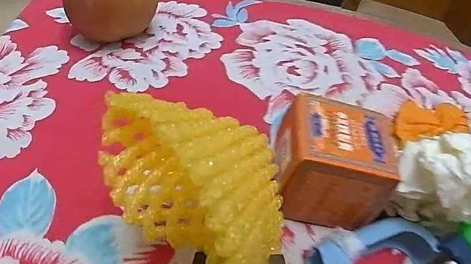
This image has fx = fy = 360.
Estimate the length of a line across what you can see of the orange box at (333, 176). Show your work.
Actual size ≈ 5.8 cm
Edge pixels: (325, 225), (346, 104)
Apparent size = √((346 - 325)² + (225 - 104)²) = 123 px
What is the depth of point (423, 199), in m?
0.154
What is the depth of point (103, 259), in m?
0.143
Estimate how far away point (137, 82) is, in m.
0.219
